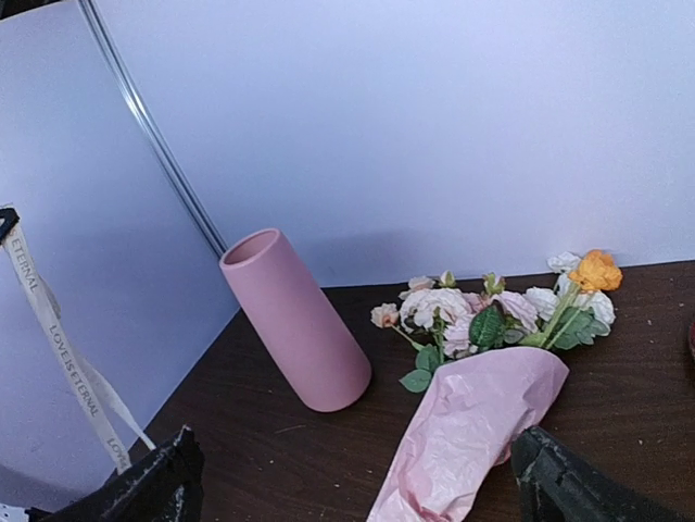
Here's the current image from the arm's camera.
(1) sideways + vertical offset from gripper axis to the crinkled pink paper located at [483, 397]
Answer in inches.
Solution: right 5.0 in, down 6.6 in
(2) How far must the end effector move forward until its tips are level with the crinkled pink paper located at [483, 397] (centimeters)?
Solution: about 18.4 cm
